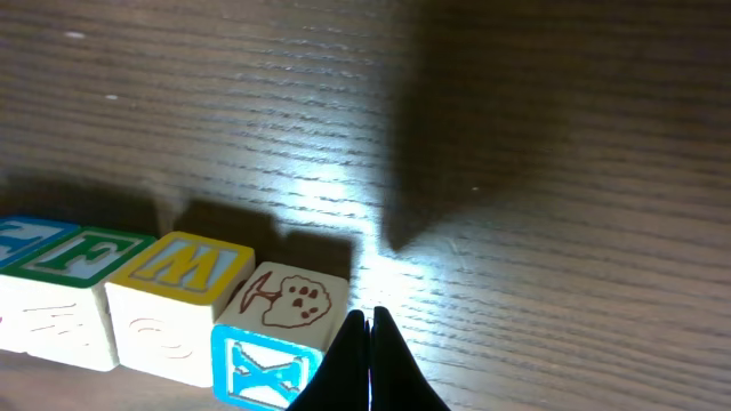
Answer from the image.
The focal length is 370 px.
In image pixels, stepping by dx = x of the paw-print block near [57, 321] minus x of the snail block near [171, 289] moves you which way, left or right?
left
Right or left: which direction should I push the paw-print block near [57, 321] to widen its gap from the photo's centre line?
left
